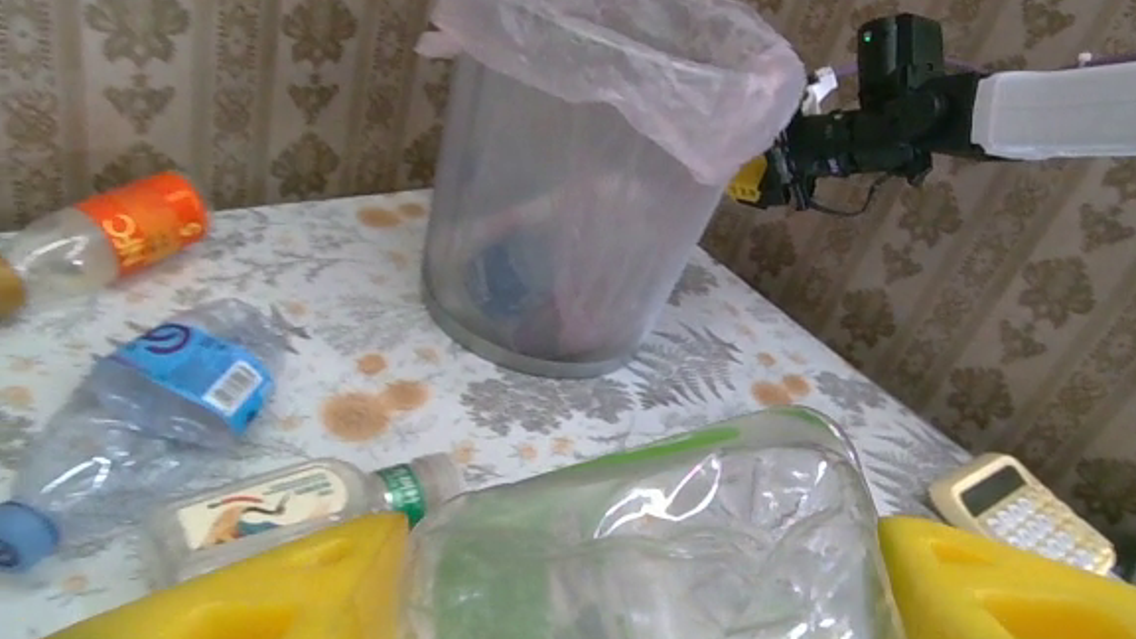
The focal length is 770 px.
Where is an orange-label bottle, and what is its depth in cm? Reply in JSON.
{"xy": [154, 215], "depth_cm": 55.2}
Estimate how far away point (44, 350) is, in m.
0.49
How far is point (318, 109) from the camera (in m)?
0.71
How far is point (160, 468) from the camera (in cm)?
44.3
